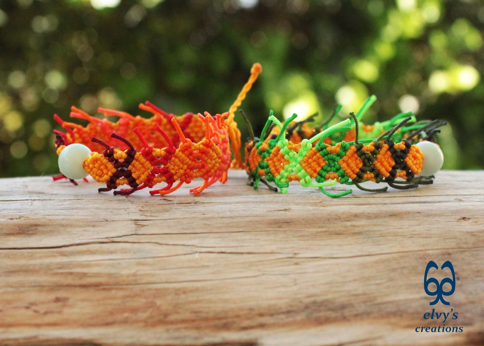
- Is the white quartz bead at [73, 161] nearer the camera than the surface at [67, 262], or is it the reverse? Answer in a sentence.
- Of the white quartz bead at [73, 161] and the surface at [67, 262], nearest the camera position is the surface at [67, 262].
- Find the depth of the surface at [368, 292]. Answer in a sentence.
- Seen from the camera, the surface at [368, 292] lies at a depth of 14.4 centimetres.
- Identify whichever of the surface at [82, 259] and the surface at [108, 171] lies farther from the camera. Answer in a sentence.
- Between the surface at [82, 259] and the surface at [108, 171], the object deeper in the scene is the surface at [108, 171].
